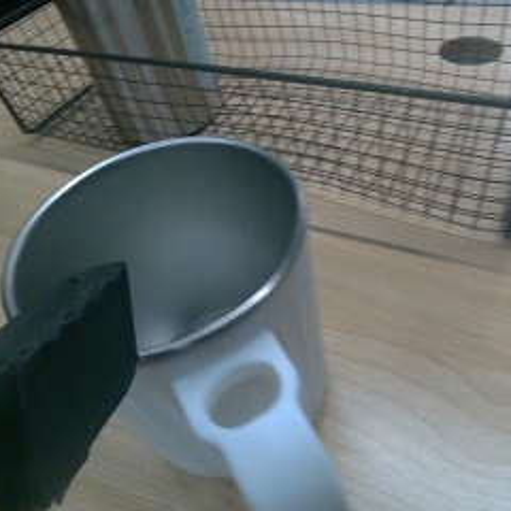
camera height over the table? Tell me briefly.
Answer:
It's 188 mm up.
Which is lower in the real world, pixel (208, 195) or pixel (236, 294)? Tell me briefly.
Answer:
Pixel (236, 294) is lower.
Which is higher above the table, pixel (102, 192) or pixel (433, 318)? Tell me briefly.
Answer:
Pixel (102, 192) is higher.
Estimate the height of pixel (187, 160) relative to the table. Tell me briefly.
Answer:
Its height is 93 mm.
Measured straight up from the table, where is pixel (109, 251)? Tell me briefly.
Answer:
It's 71 mm up.
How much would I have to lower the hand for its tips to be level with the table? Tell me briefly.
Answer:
The drop is 99 mm.
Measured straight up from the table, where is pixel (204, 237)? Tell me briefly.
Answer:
It's 57 mm up.
